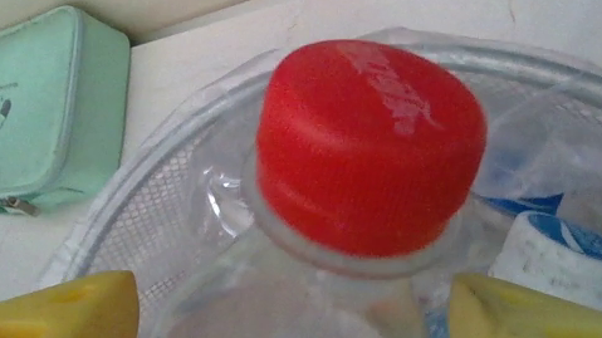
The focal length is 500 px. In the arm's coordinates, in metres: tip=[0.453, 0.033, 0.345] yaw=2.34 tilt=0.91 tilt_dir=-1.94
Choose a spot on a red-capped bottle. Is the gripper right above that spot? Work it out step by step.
Red-capped bottle: at (332, 175)
Spot straight below the gripper: (311, 295)
Gap right in the picture ≈ 0.015 m
Gap up in the picture ≈ 0.019 m
Picture right, in the arm's axes = (cos(yaw), sin(yaw)) = (cos(2.34), sin(2.34)) = (-0.696, 0.718)
Picture up, in the arm's axes = (-sin(yaw), cos(yaw)) = (-0.718, -0.696)
Move = gap right * picture right + gap up * picture up = 0.015 * (-0.696, 0.718) + 0.019 * (-0.718, -0.696) = (-0.024, -0.002) m
Target = tip + move = (0.453, 0.033) + (-0.024, -0.002) = (0.429, 0.031) m
Length of the move = sqrt((-0.024)^2 + (-0.002)^2) = 0.024 m
Lined up (within 0.02 m)? 0.024 >= 0.02, so no
